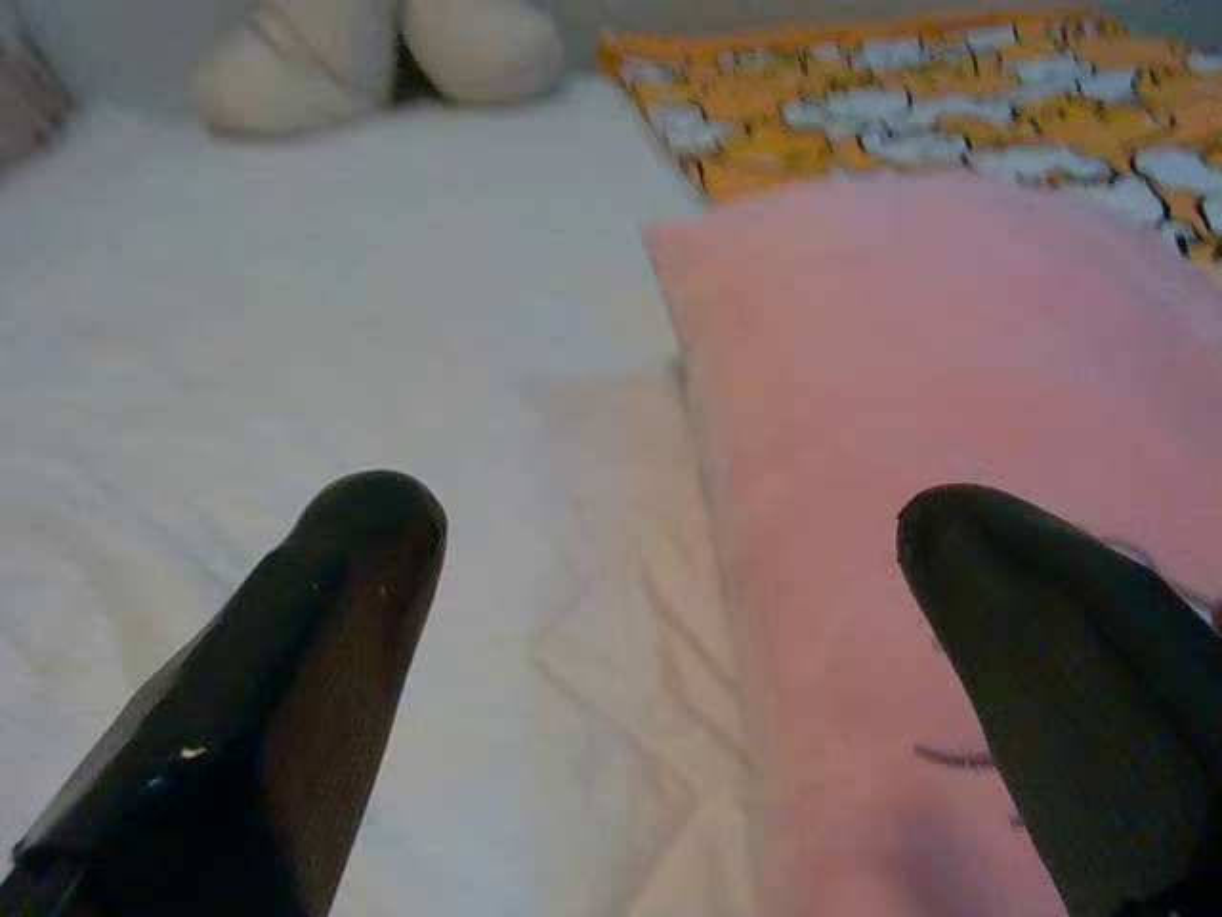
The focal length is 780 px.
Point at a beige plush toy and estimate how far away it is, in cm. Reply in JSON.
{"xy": [308, 65], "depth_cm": 94.9}
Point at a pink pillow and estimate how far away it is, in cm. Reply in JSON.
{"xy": [892, 339], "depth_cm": 27.9}
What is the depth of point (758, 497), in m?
0.265
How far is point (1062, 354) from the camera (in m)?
0.260
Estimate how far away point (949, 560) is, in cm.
9.3
